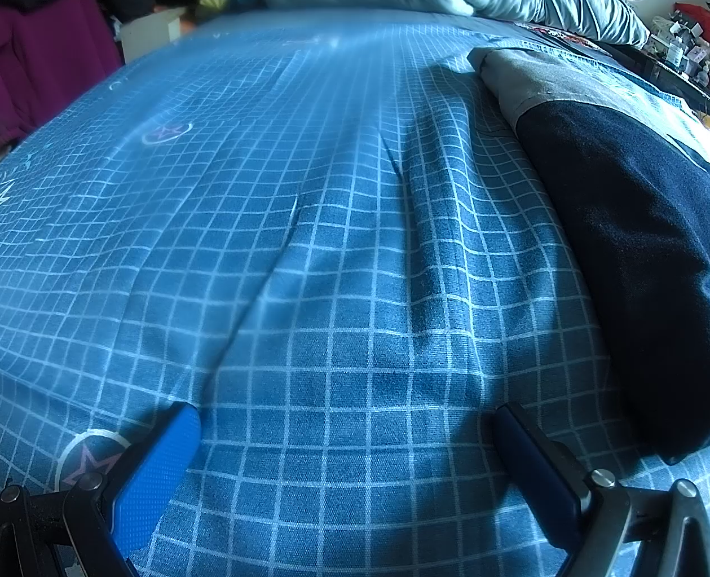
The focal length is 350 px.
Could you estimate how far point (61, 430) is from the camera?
9.1 cm

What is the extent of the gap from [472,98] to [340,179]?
16.2 centimetres

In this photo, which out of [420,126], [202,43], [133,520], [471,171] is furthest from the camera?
[202,43]

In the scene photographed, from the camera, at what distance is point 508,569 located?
72 mm

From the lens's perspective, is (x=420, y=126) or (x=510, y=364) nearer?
(x=510, y=364)

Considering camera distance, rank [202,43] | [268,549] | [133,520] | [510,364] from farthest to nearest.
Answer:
1. [202,43]
2. [510,364]
3. [268,549]
4. [133,520]

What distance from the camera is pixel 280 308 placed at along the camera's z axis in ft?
0.410

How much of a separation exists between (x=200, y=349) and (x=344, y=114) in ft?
0.639

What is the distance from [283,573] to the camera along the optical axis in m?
0.075

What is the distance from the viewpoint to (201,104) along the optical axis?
0.274 meters

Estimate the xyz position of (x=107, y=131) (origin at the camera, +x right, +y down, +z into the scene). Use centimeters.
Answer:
(-24.2, -16.0, 25.6)

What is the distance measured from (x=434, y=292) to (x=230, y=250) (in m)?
0.087

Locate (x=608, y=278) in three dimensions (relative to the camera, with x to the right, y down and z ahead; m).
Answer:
(0.101, -0.005, 0.113)

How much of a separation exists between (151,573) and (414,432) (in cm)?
9.9

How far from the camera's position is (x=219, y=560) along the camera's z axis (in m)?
0.076

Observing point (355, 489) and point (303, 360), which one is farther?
point (303, 360)

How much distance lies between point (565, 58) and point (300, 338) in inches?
35.81

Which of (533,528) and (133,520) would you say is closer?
(133,520)

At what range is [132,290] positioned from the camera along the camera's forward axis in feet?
0.430

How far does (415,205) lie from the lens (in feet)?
0.510

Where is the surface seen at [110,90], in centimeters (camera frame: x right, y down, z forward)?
(-38.9, -32.8, 39.3)

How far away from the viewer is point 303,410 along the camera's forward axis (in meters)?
0.105

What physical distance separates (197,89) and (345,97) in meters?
0.182
